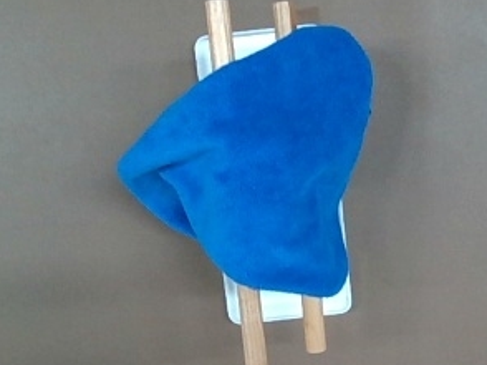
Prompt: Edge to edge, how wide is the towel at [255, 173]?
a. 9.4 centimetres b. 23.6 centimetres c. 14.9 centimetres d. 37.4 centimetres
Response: c. 14.9 centimetres

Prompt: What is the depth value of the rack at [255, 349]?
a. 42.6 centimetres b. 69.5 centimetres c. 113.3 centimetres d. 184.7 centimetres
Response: a. 42.6 centimetres

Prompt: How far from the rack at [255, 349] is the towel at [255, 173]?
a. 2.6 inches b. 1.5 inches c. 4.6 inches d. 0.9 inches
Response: c. 4.6 inches

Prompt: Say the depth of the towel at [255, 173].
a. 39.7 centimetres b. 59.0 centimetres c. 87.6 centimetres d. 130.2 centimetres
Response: a. 39.7 centimetres

